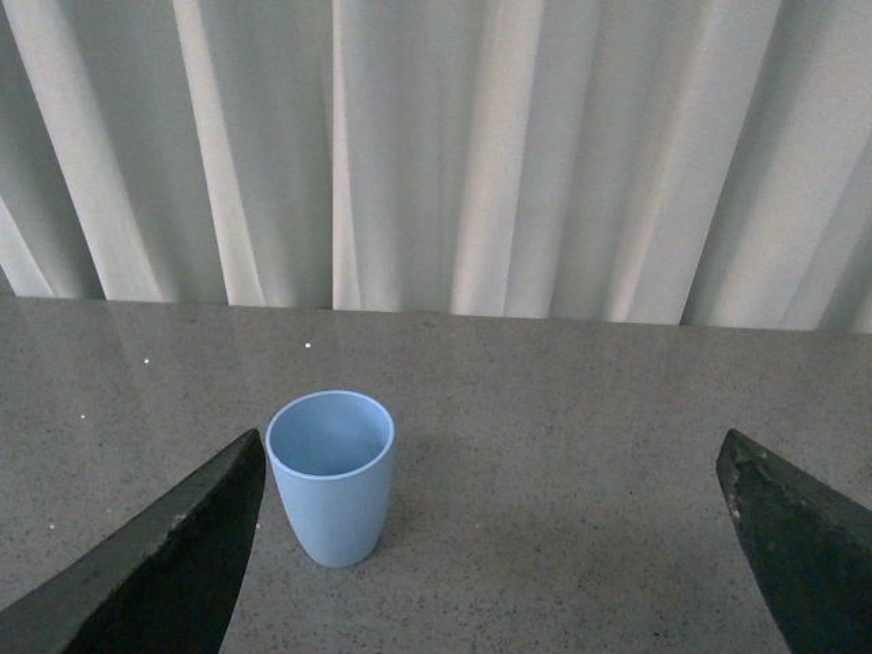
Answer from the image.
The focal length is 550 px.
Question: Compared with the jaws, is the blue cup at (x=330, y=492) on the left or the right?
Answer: Left

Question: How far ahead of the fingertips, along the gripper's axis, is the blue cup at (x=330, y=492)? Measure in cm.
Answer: 14.9 centimeters

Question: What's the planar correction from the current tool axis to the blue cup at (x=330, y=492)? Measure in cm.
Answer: Left by 6.9 centimeters, down by 16.6 centimeters

